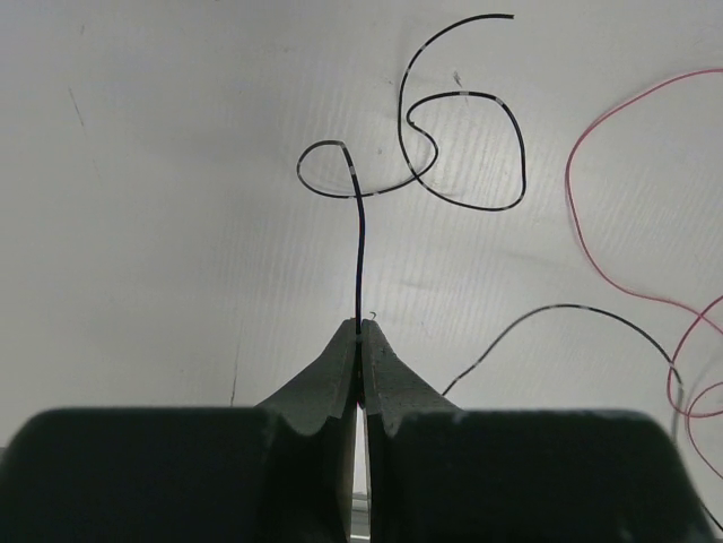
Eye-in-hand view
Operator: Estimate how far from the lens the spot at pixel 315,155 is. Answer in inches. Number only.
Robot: 8.7
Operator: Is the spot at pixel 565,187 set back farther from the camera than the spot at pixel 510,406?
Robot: no
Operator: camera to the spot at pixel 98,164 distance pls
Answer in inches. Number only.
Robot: 8.6
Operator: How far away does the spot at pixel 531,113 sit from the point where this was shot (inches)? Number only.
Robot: 8.6
